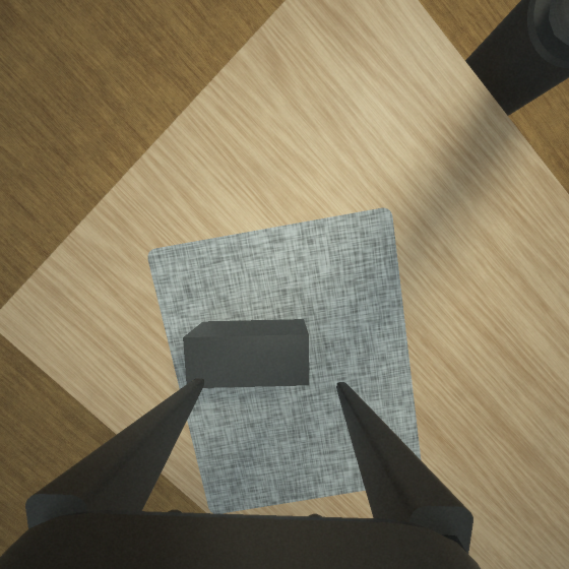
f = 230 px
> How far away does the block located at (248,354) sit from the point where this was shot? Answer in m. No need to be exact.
0.21 m
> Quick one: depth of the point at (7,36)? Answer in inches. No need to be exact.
34 in
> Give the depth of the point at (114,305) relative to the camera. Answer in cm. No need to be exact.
25 cm
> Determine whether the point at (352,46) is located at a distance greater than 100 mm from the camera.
yes
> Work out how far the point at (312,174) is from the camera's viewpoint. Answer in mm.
238 mm
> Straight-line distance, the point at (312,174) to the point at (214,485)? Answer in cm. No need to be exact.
38 cm
